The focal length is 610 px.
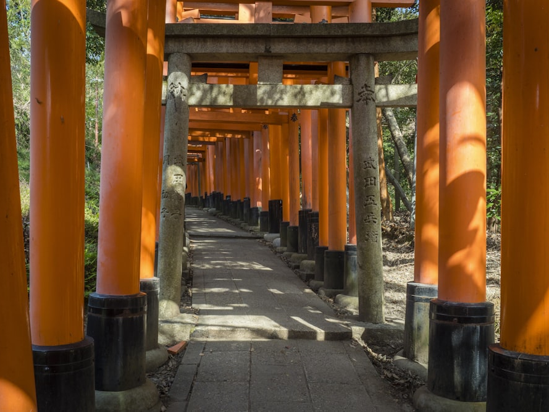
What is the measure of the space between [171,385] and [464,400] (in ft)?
7.84

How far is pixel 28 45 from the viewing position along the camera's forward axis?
14.7 m

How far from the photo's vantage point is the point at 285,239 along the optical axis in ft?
48.0

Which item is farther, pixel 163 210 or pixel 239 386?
pixel 163 210

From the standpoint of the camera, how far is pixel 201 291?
352 inches

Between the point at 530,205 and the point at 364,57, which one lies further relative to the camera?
the point at 364,57

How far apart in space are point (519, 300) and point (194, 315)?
4781mm

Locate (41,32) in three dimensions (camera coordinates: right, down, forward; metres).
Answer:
(-1.24, -0.92, 3.23)

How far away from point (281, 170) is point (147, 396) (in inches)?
442

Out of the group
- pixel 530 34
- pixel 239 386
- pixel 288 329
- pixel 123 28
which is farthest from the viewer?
pixel 288 329

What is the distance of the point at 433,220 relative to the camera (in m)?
5.75

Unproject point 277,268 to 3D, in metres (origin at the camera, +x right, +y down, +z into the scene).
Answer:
(0.06, 1.19, 11.63)

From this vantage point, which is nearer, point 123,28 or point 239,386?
point 123,28

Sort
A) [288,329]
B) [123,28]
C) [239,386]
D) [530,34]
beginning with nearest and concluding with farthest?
[530,34] → [123,28] → [239,386] → [288,329]

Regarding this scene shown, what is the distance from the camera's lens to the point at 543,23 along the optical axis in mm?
3210

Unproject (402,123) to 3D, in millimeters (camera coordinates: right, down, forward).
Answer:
(4541, -2940, 21676)

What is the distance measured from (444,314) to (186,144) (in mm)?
4031

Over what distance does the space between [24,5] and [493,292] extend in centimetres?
1165

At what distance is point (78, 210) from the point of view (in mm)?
3458

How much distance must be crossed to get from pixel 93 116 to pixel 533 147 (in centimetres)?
2425

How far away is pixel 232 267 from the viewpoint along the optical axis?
11.5 m

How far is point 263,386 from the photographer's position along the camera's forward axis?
519 centimetres

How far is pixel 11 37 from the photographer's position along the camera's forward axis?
14289 mm
